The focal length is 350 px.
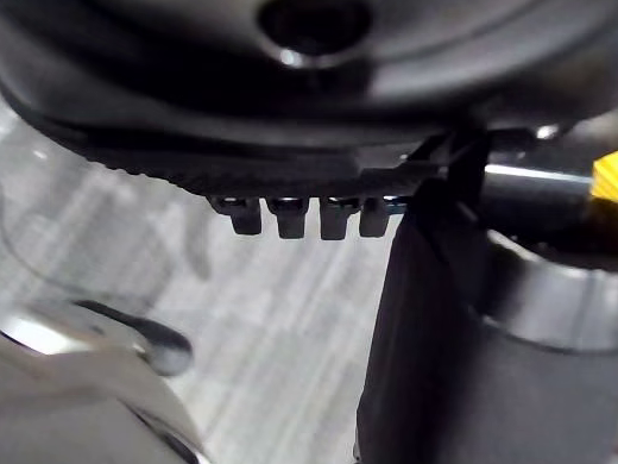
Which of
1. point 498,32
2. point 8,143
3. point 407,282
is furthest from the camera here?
point 8,143

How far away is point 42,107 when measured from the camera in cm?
5.5

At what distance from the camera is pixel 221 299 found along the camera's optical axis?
584 millimetres

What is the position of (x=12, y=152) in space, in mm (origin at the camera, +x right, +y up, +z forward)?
(-421, 111, 517)

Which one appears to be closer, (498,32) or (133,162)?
(498,32)

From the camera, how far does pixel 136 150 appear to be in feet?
0.201

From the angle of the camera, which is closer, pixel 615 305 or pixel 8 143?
pixel 615 305

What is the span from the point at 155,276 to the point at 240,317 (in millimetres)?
150

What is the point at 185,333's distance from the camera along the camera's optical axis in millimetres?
565

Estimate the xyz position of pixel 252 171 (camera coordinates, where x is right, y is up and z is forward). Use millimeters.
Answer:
(-10, 11, 65)

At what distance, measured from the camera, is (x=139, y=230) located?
1.815 ft

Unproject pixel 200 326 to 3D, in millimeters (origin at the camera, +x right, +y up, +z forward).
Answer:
(-179, -156, 572)

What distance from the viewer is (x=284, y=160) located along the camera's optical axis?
6.0cm

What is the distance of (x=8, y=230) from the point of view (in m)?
0.509

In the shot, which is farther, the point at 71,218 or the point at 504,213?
the point at 71,218

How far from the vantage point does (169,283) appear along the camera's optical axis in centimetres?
56.2

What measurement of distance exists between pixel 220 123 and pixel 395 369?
0.166ft

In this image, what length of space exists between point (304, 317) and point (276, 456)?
0.825 ft

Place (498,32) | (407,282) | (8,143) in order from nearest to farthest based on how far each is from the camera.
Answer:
(498,32)
(407,282)
(8,143)

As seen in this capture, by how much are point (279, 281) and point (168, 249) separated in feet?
0.619

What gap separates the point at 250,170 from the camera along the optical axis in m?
0.064

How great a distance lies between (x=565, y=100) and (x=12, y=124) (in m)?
0.669

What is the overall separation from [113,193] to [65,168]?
0.232ft
